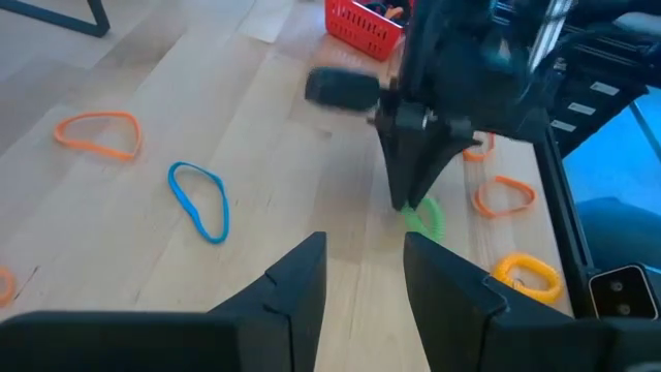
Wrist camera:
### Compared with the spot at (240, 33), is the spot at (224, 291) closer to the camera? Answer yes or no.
yes

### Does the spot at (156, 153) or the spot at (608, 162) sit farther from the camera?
spot at (608, 162)

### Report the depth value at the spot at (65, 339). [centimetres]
3.6

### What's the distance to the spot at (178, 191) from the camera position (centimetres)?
25.9

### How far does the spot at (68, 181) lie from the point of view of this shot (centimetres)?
24.6

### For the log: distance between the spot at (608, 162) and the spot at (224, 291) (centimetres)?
216.2

